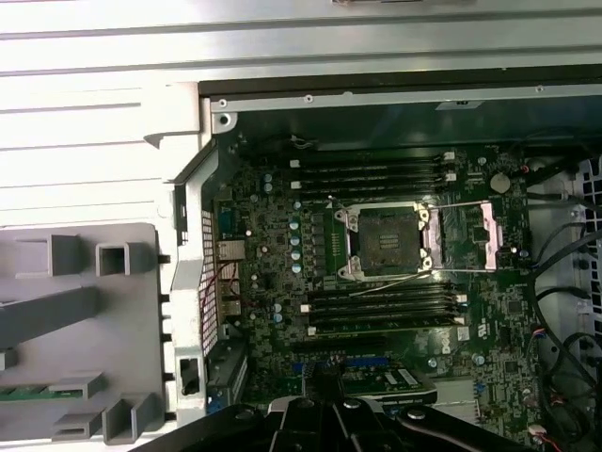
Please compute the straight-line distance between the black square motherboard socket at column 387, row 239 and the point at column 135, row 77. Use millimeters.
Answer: Roughly 305 millimeters.
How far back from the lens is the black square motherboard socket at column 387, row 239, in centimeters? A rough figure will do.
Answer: Roughly 36 centimeters.
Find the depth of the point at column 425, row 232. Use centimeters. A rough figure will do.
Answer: Roughly 36 centimeters.
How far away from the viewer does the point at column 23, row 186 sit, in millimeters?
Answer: Roughly 378 millimeters.
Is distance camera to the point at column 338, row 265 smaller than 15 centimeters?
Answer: No.
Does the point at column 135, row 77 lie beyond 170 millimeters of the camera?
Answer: Yes.
